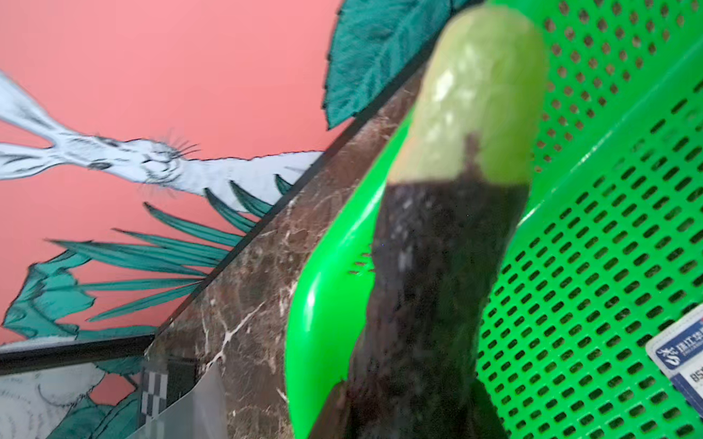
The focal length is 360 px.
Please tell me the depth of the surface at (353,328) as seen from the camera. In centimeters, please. 21.2 cm.
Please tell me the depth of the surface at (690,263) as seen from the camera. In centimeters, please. 14.5 cm.
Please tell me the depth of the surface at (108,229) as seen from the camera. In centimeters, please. 45.6 cm.
